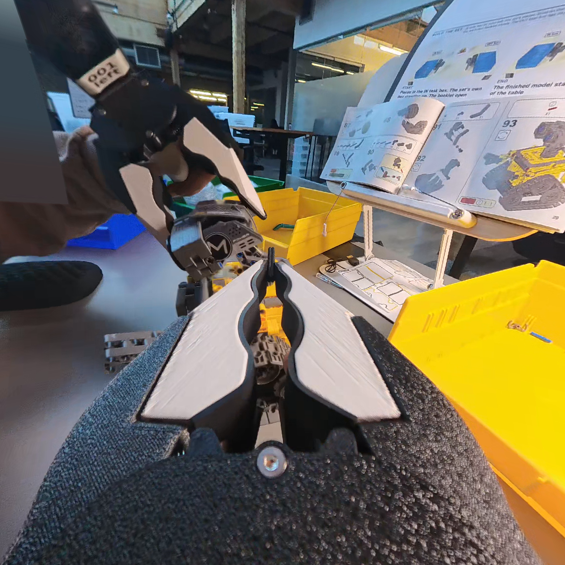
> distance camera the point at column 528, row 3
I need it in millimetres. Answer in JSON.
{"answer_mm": 341}
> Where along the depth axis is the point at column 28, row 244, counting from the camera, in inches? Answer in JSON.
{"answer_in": 13.3}
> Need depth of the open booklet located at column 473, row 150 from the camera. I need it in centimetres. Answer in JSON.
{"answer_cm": 33.6}
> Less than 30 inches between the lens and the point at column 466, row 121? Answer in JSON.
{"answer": true}
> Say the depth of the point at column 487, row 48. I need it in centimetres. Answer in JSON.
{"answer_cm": 35.7}
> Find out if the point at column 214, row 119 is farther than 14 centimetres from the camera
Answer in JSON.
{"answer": true}
